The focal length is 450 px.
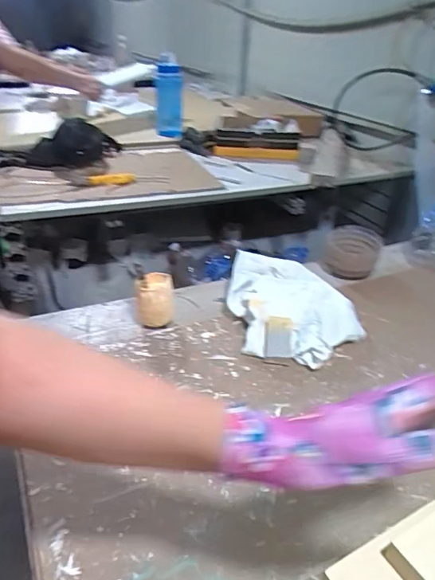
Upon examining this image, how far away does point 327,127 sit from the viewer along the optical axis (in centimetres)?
197.5

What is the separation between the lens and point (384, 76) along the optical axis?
1.525 meters

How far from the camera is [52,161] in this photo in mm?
1478

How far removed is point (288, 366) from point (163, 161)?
1288mm

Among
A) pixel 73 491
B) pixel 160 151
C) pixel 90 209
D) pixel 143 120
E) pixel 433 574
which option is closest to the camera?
pixel 433 574

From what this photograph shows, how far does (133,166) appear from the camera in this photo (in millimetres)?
1588

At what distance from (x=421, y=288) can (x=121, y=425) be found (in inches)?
27.28

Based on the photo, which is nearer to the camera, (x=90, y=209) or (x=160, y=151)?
(x=90, y=209)

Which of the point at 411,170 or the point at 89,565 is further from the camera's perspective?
the point at 411,170

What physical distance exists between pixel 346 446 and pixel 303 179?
1306mm

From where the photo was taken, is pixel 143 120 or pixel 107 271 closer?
pixel 107 271

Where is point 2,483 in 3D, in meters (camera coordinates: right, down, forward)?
(-0.685, 0.619, 1.431)

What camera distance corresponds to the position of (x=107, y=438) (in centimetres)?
28.8

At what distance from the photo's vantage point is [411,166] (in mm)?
1647

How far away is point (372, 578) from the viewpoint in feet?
0.831

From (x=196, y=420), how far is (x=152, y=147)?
1703 mm

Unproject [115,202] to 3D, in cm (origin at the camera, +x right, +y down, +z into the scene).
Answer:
(-28.8, -24.5, 126.1)

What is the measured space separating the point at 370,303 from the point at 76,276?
4.053 ft

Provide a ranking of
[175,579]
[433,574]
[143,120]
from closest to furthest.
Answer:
1. [433,574]
2. [175,579]
3. [143,120]

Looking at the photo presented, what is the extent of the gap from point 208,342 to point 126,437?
1.249 ft

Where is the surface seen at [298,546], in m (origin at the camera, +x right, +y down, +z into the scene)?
(0.074, 0.234, 0.409)

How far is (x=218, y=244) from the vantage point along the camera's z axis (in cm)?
185.8

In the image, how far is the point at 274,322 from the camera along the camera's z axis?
25.93 inches
